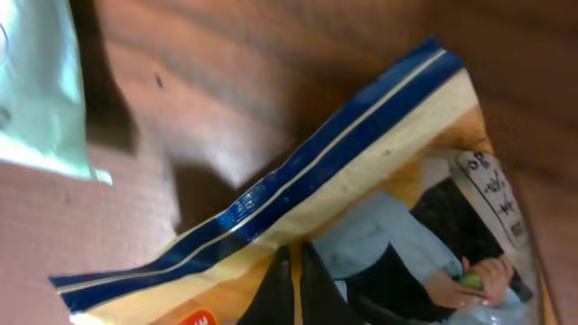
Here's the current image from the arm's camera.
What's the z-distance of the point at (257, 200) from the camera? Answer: Close to 95 millimeters.
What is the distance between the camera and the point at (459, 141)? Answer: The camera is 86 millimeters from the point at (459, 141).
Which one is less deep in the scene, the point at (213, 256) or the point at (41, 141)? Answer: I'd say the point at (41, 141).
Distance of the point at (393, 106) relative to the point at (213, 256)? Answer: Close to 75 millimeters.
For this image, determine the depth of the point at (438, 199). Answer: It's roughly 89 millimeters from the lens.
